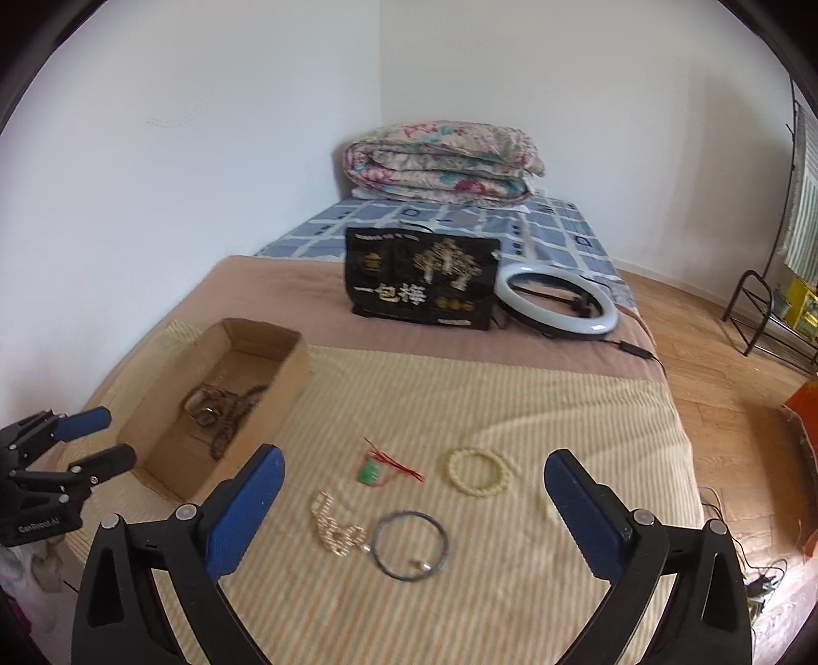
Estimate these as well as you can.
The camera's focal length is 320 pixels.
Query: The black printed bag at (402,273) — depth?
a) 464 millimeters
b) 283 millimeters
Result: a
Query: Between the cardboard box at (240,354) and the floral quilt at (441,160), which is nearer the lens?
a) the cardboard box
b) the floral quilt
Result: a
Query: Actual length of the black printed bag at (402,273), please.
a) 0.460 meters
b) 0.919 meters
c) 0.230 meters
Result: c
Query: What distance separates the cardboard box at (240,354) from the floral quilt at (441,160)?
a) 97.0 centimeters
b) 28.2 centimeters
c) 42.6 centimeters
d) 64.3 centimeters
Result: a
